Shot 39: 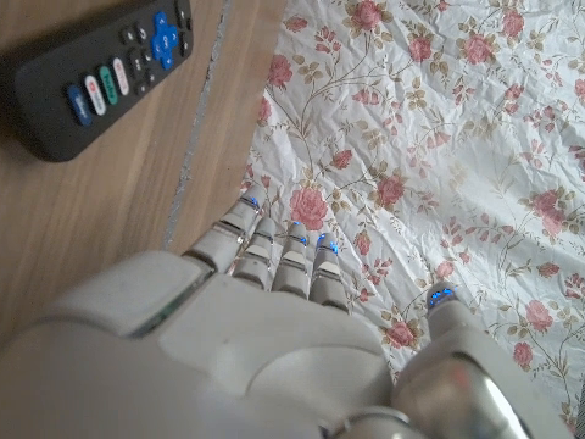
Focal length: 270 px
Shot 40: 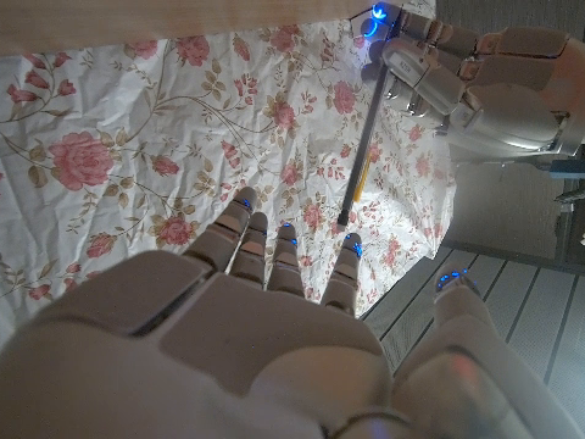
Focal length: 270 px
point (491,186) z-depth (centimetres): 170.7
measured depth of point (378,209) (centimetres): 84.5
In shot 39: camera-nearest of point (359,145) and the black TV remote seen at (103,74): black TV remote seen at (103,74)
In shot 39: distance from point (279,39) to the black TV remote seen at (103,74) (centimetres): 52.0
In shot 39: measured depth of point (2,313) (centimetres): 13.7
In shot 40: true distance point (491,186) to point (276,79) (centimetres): 174.7
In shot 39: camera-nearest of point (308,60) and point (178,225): point (178,225)
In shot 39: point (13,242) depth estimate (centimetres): 13.4
